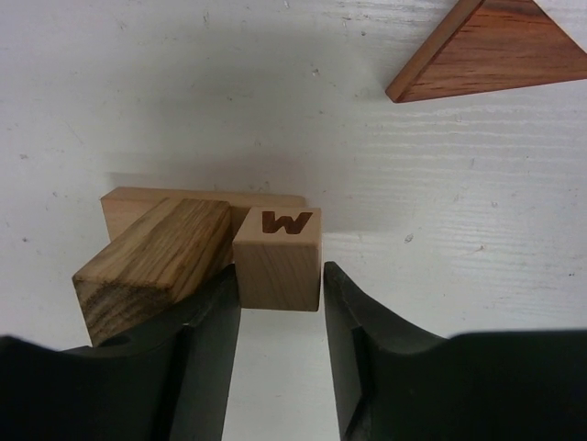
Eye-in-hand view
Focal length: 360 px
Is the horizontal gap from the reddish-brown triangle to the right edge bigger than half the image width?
no
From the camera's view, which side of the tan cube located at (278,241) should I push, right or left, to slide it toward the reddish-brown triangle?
left
